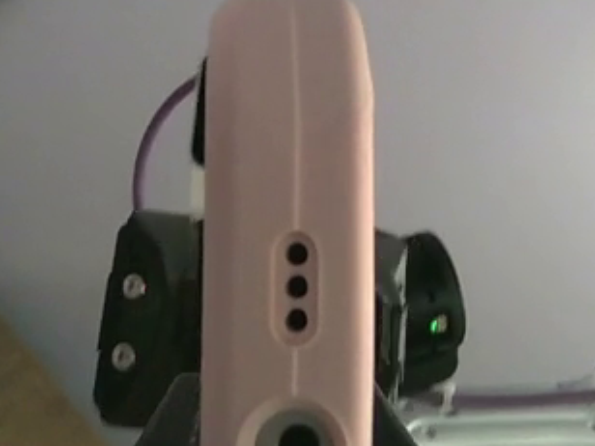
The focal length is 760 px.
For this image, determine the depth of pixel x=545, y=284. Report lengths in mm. 802 mm
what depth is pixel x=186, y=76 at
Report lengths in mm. 828 mm
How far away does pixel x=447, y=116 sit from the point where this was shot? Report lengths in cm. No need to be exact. 80 cm
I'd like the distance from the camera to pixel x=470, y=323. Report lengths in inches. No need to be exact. 32 in
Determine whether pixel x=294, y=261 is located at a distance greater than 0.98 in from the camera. yes
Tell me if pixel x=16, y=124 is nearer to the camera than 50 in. yes
